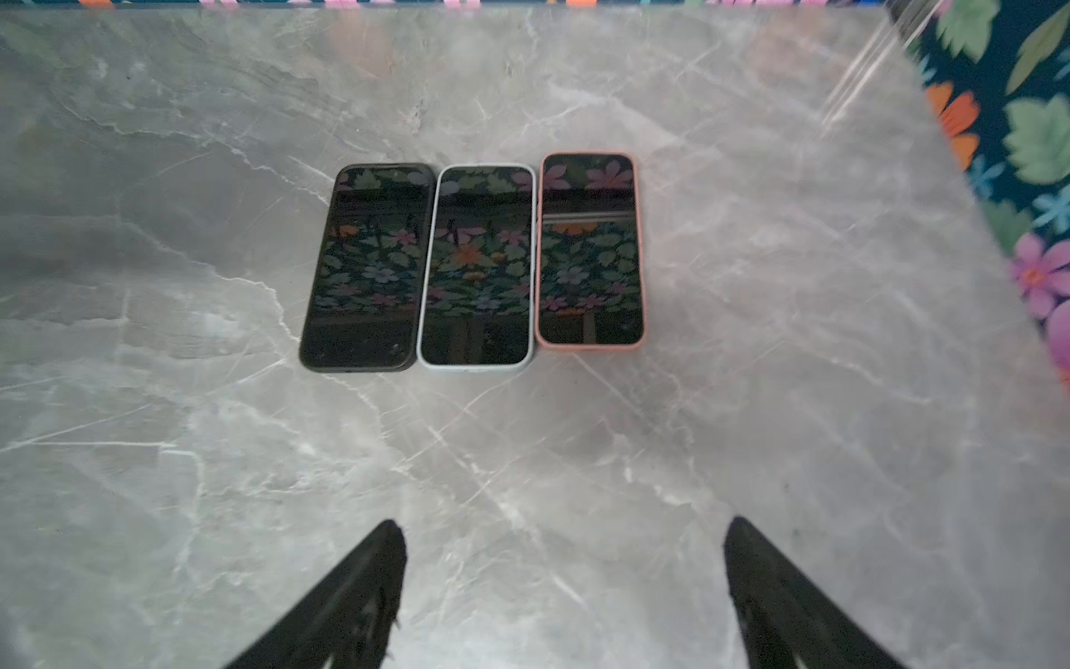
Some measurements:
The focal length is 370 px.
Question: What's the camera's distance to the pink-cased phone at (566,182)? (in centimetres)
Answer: 28.2cm.

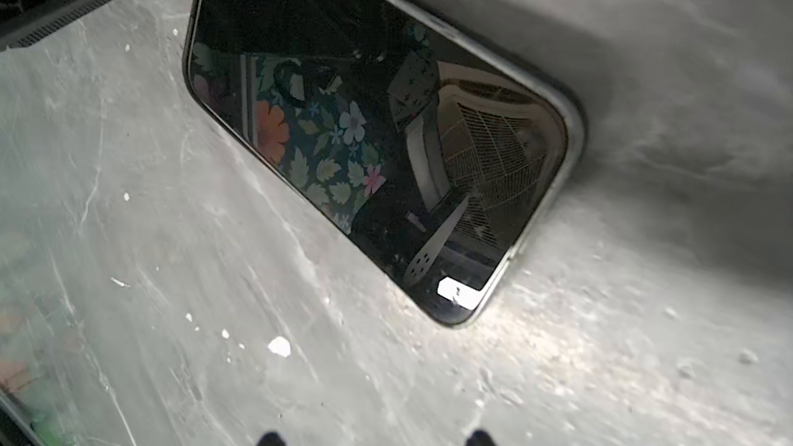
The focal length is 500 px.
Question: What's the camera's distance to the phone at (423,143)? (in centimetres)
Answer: 14.8cm.

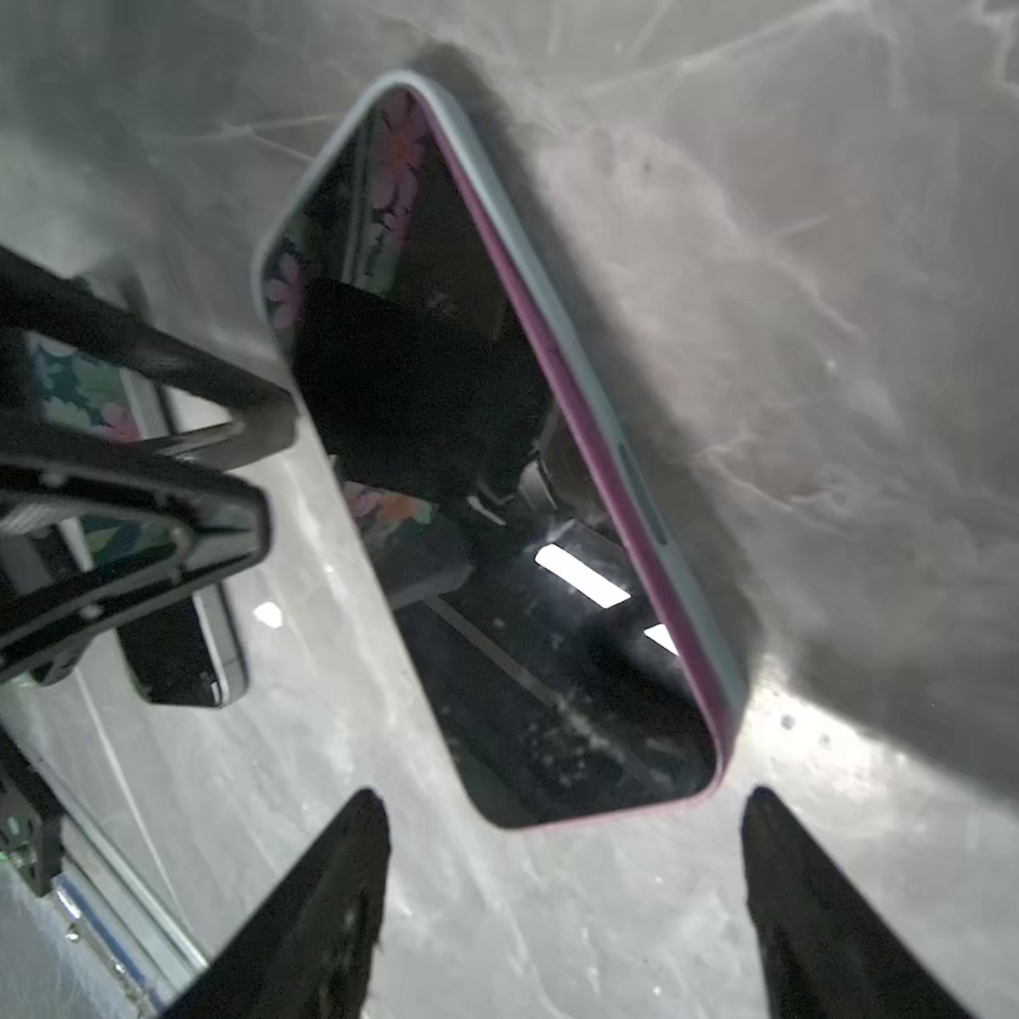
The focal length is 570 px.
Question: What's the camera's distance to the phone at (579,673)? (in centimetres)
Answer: 12.8cm.

